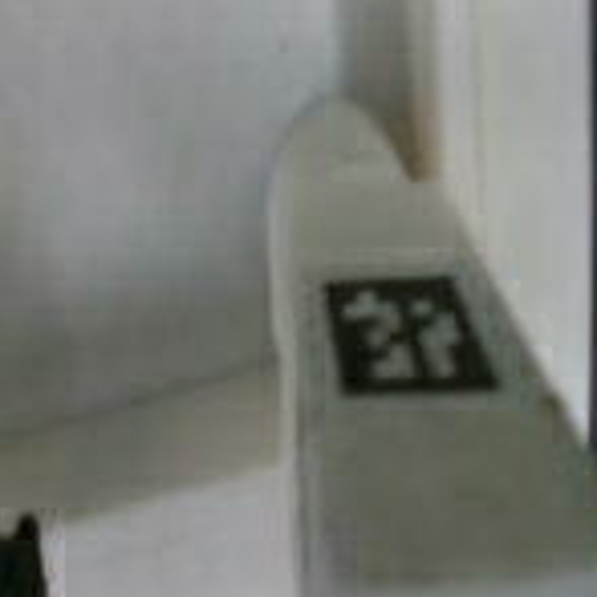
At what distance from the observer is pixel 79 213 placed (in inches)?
5.85

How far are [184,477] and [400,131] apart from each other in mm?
64

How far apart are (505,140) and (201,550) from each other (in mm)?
82

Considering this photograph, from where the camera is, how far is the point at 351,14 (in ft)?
0.46

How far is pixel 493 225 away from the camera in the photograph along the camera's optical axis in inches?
5.32

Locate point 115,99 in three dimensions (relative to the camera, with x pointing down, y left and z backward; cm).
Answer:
(-2.6, 4.2, -14.4)

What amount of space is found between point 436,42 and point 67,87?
0.08 metres

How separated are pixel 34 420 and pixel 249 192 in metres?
0.06

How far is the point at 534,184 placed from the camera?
0.440 feet

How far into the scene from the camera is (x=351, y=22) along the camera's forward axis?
0.14 m

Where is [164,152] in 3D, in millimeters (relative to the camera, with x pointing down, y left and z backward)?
(-19, 31, -147)

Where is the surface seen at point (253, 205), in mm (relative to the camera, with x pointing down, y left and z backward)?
(-12, 10, -142)

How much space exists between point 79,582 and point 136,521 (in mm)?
14

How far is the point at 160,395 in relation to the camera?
0.15m

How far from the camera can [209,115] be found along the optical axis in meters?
0.15

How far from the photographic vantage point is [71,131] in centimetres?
14.5

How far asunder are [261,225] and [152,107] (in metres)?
0.03

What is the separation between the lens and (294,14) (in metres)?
0.14
